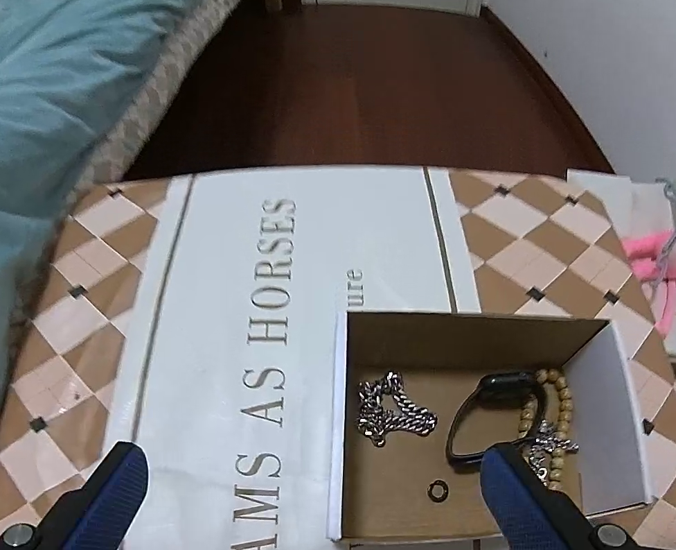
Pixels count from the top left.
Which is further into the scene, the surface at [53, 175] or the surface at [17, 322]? surface at [53, 175]
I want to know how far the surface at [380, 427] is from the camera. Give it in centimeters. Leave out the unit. 25.5
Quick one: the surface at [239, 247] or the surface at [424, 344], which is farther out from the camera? surface at [239, 247]
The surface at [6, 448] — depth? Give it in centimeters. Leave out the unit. 22.7
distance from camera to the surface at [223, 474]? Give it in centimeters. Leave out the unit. 23.5
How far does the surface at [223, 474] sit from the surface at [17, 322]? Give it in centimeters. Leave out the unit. 22.6
